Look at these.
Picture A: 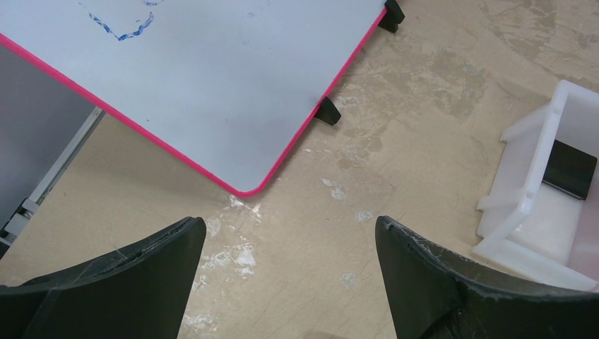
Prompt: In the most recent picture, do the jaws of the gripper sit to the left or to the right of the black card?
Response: left

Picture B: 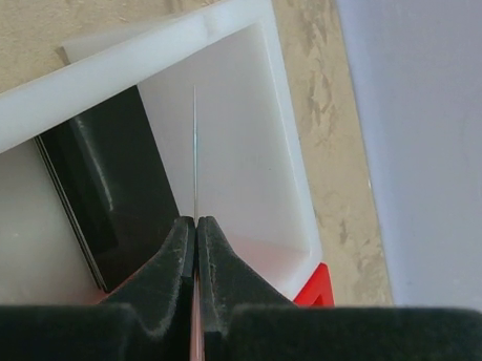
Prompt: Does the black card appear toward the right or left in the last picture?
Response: left

